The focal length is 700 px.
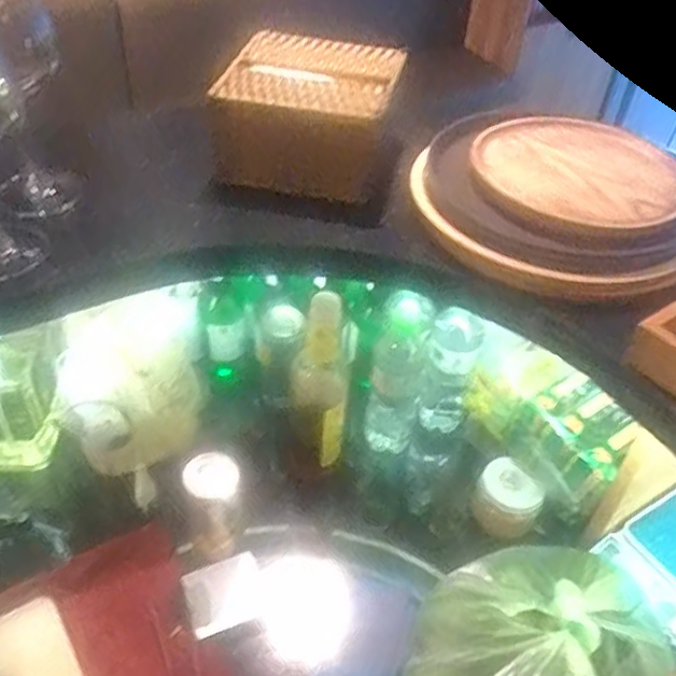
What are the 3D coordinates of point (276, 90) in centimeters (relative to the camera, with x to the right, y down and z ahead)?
(-5.9, -23.6, 66.8)

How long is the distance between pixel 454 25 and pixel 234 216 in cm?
196.0

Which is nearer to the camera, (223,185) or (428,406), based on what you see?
(223,185)

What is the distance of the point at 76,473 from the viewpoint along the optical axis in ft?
2.965

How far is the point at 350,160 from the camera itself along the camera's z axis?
671mm

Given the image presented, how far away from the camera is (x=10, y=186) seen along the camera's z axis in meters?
0.673

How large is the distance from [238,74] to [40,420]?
0.465 meters

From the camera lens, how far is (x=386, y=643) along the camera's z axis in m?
0.672

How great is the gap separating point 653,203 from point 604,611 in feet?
1.237

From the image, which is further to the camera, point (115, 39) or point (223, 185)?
point (115, 39)

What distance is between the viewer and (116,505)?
968 millimetres

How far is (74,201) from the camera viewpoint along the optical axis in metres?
0.698

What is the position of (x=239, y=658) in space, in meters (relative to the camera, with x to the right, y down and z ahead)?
(-0.097, 0.317, 0.692)

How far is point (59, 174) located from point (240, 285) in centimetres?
25.7

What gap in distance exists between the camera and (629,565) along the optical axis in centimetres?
75.0

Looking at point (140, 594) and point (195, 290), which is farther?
point (195, 290)

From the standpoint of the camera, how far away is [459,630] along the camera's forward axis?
64.0 centimetres

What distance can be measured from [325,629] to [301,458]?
0.242 m

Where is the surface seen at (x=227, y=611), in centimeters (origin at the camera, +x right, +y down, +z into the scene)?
(-11.4, 28.2, 72.1)

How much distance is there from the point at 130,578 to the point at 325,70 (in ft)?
1.847

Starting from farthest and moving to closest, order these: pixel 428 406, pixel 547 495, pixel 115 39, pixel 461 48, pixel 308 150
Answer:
pixel 461 48 > pixel 115 39 > pixel 428 406 > pixel 547 495 > pixel 308 150

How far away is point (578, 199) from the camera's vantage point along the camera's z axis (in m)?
0.655

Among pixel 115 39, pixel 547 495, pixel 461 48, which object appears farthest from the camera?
pixel 461 48
